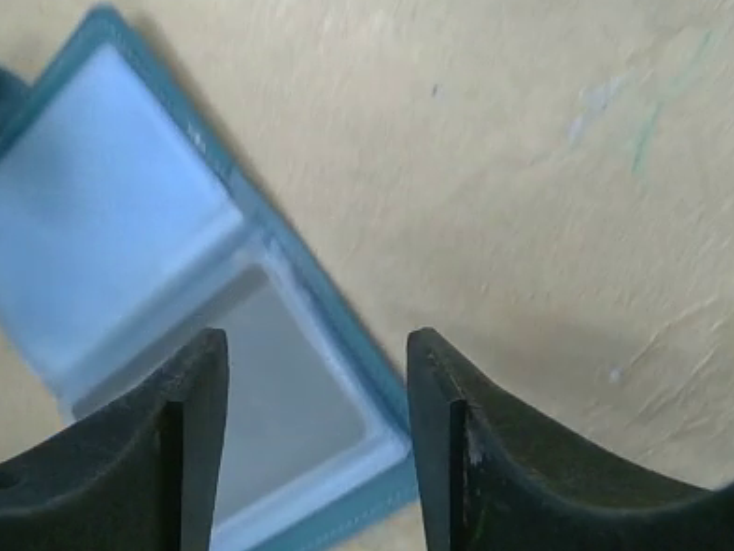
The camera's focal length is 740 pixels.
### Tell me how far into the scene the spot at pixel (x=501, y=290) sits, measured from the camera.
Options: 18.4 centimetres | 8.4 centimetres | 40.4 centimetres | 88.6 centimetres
18.4 centimetres

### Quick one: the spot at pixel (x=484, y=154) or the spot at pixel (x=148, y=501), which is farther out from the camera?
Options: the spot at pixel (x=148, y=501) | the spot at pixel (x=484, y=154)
the spot at pixel (x=484, y=154)

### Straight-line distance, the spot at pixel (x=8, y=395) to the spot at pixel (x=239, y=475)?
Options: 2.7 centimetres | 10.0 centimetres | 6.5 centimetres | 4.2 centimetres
10.0 centimetres

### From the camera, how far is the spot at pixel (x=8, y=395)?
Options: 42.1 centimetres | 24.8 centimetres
24.8 centimetres

